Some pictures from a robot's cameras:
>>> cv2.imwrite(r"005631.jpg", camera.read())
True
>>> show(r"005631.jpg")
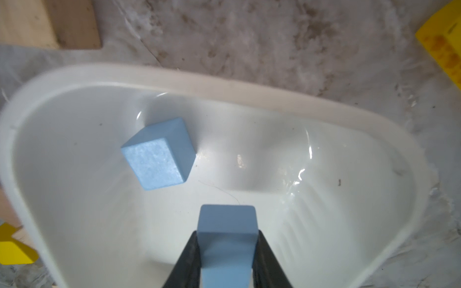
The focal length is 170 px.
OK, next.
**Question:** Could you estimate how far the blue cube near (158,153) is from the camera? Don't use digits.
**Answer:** Nine centimetres

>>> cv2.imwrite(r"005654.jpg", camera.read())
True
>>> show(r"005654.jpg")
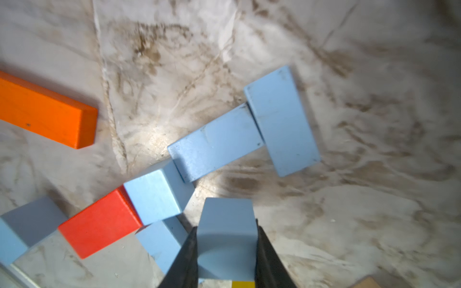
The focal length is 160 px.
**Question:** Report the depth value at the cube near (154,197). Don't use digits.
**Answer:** Ten centimetres

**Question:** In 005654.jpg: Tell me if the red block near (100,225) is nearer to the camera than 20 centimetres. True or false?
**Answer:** True

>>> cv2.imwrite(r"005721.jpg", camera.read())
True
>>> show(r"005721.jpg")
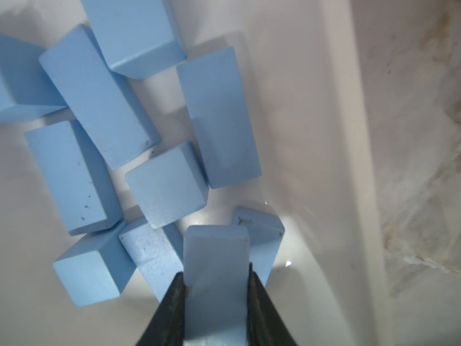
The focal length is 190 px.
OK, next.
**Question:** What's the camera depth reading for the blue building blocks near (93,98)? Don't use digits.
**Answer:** Nine centimetres

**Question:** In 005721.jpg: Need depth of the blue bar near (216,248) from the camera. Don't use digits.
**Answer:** Eight centimetres

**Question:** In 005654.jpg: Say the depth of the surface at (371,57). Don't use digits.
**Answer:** Ten centimetres

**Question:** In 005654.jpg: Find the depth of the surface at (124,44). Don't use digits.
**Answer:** Eleven centimetres

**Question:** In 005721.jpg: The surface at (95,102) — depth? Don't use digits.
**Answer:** Nine centimetres

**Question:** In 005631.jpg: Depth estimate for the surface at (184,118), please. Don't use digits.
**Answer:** Eleven centimetres

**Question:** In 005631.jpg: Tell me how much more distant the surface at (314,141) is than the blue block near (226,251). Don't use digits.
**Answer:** Four centimetres

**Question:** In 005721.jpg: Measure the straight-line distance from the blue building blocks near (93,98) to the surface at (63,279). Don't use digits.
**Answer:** Nine centimetres

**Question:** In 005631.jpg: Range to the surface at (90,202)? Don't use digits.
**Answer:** Nine centimetres

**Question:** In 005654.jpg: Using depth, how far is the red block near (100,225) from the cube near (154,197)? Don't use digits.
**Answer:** Five centimetres

